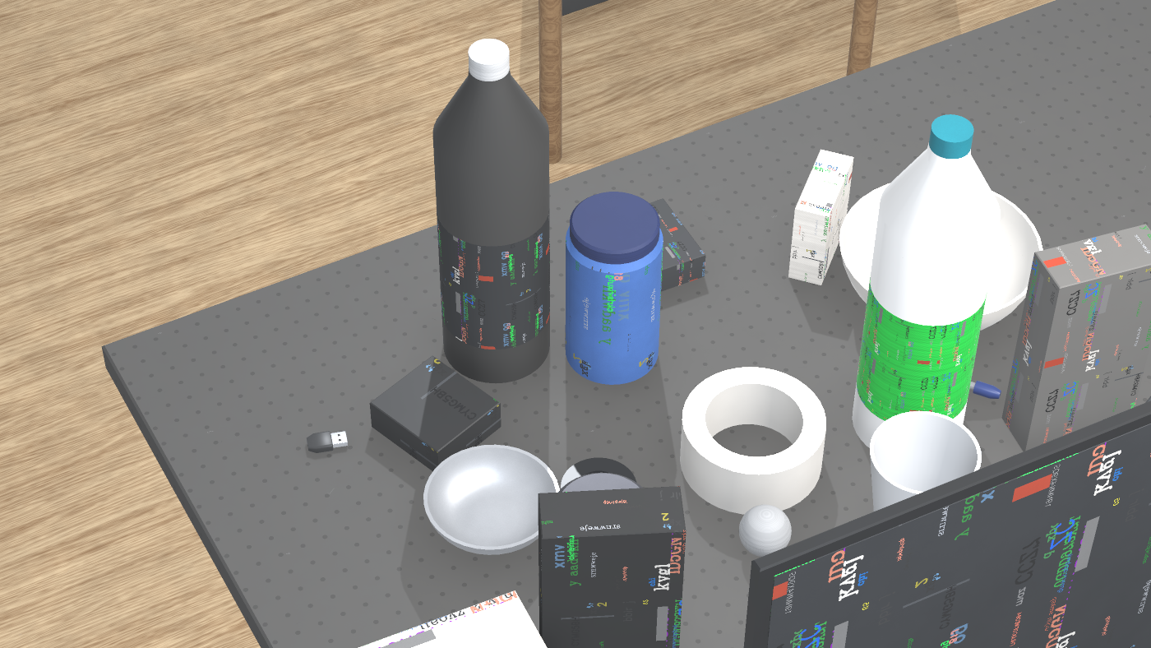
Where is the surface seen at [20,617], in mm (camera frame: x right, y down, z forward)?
(-593, 313, 2580)

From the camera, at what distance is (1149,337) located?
1.86 metres

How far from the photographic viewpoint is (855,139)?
7.122 ft

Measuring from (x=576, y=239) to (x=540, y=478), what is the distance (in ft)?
0.61

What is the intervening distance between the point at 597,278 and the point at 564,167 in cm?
121.9

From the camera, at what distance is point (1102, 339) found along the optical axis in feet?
6.04

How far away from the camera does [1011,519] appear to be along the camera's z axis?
128.2 cm

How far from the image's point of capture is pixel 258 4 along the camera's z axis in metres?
3.30

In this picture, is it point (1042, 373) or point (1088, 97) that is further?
point (1088, 97)

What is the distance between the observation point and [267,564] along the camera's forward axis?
1832 millimetres

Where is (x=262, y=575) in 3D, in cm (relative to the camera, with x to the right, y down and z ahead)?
(-23.6, 19.0, 182.5)

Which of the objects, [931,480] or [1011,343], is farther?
[1011,343]

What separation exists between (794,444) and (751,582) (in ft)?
2.11

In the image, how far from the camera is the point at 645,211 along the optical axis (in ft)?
6.17

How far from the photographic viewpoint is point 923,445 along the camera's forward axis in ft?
6.03

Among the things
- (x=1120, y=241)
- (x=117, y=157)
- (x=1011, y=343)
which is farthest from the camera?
(x=117, y=157)

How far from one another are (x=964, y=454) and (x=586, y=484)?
29.3 centimetres
